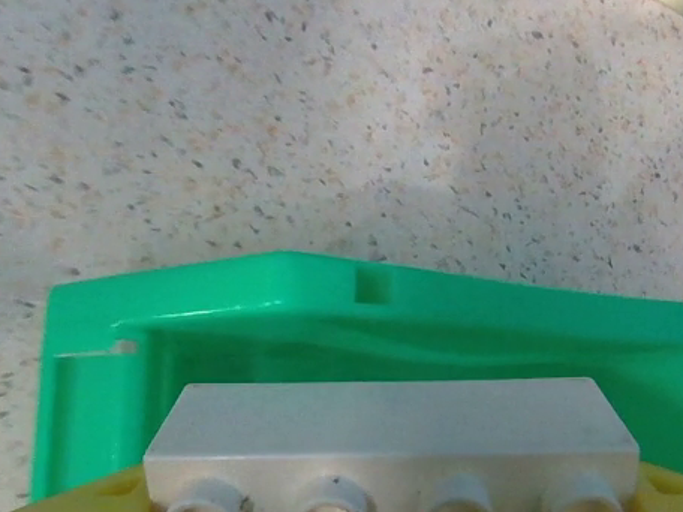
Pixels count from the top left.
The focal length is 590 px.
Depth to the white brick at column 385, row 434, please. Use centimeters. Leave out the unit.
7.7
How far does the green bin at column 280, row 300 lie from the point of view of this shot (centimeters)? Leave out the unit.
9.7
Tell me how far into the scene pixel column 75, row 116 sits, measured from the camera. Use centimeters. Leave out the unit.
17.0
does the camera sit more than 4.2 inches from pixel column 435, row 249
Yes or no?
Yes.
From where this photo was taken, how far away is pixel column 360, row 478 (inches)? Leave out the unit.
2.9
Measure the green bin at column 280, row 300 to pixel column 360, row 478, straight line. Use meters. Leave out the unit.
0.034
